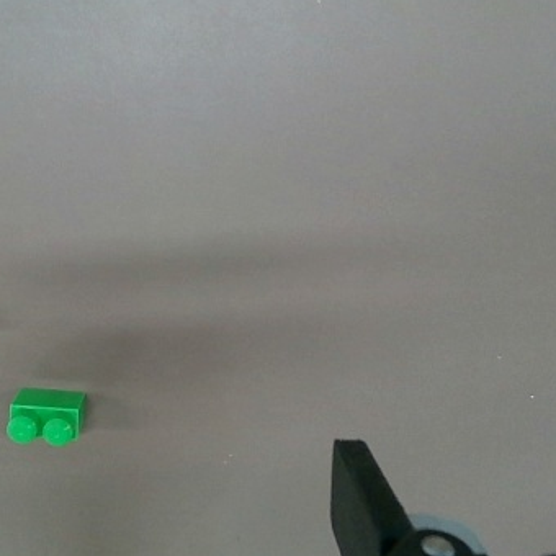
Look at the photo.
Operator: Does the green block fit in 1 inch of space side to side? (yes/no)
Robot: no
Operator: So how far away from us is the green block in this picture?
Robot: Around 22.5 inches.
